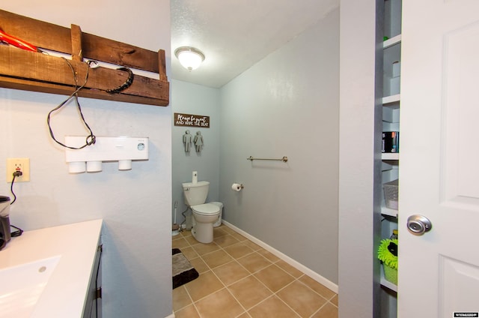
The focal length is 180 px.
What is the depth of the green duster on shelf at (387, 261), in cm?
99.4
